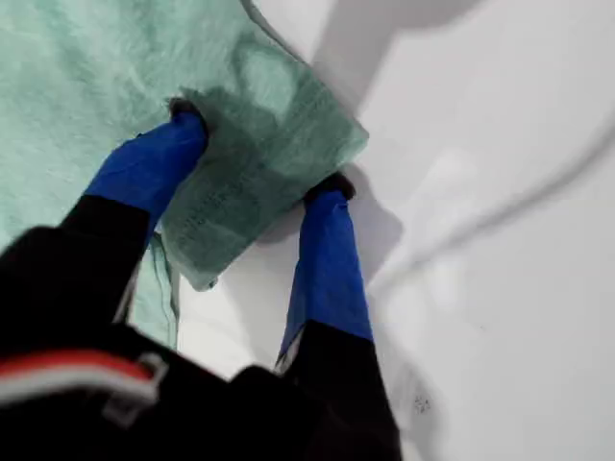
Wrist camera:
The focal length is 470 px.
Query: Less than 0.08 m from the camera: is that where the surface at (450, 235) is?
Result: no
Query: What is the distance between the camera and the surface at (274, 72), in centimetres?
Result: Looks like 16.6 cm.
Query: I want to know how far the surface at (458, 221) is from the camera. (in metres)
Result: Its depth is about 0.187 m.
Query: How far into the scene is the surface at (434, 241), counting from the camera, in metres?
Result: 0.193 m from the camera.
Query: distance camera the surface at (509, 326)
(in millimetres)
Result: Close to 194 mm.
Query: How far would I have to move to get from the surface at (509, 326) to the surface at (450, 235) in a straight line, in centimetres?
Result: Around 4.5 cm.
